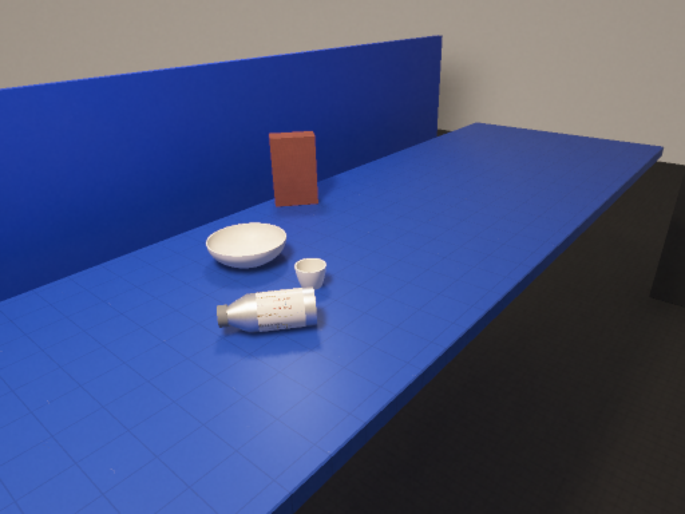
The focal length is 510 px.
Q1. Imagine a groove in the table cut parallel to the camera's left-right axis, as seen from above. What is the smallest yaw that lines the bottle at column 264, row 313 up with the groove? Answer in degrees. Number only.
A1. 10

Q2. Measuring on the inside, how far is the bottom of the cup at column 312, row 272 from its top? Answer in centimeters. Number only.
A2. 2.9

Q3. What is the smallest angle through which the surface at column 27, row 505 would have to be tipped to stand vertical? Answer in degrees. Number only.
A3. 90

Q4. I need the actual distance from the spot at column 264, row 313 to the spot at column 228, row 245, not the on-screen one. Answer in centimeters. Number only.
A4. 28.5

